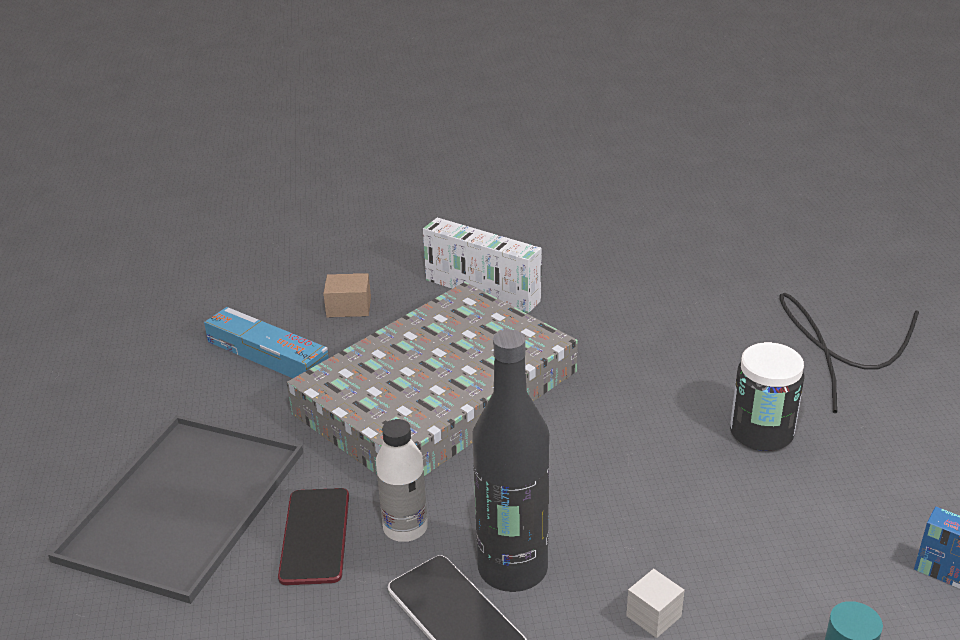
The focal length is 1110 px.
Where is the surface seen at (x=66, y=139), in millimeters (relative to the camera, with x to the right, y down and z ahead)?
(-791, -345, 2122)

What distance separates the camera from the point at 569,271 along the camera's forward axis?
5.527 feet

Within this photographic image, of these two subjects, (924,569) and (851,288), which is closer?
(924,569)

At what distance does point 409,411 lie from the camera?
1336 mm

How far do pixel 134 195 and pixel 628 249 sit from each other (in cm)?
86.1

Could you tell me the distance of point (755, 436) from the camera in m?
1.323

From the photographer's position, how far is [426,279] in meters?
1.673

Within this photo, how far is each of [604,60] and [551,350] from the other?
3.705 feet

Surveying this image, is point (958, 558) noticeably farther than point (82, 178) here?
No

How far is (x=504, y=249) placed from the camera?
61.68 inches

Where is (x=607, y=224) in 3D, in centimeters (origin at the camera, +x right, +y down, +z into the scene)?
(20.7, -15.5, 179.8)

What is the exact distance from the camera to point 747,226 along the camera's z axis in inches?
70.10

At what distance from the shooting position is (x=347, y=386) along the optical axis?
137.9 centimetres

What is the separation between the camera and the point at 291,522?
1.251 meters

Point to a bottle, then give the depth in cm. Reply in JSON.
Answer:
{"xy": [511, 476], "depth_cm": 107.6}

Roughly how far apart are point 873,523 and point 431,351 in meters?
0.570

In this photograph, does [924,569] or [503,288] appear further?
[503,288]

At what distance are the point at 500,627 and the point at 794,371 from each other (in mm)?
454
